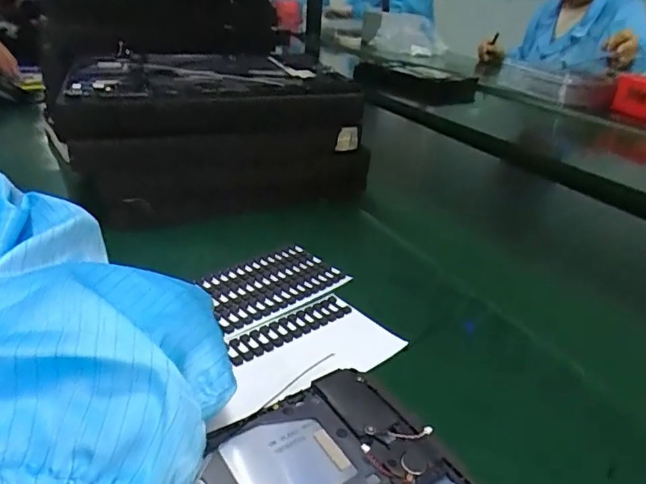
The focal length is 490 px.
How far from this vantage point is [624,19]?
1.452 m

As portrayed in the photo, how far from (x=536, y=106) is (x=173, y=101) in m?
0.902

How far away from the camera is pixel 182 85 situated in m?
0.396

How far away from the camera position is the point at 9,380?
0.146 meters

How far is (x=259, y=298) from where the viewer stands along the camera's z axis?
33.2 cm

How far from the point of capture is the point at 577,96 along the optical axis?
0.989 metres

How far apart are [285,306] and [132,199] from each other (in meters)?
0.169

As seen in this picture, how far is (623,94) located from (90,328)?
3.597 ft

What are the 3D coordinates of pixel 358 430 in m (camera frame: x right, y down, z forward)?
(0.015, 0.080, 0.209)

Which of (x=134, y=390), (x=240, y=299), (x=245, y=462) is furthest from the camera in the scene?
(x=240, y=299)

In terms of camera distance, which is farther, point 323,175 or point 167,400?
point 323,175

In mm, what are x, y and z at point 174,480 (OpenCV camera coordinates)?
(-46, 73, 150)

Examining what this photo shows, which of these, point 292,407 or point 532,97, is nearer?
point 292,407

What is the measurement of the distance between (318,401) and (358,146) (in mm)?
296

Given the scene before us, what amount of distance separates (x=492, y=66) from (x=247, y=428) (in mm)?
1256

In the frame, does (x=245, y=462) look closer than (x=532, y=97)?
Yes

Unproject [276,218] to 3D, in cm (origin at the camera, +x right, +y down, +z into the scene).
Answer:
(-4.6, -2.3, 48.6)

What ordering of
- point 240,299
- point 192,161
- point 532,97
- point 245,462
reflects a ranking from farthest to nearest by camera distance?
point 532,97 > point 192,161 > point 240,299 > point 245,462

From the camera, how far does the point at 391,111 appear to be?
2.898ft

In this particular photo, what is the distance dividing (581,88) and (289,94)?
0.792 m

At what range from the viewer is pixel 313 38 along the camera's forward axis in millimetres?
1650

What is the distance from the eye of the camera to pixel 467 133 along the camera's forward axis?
78.6cm

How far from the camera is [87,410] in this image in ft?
0.485
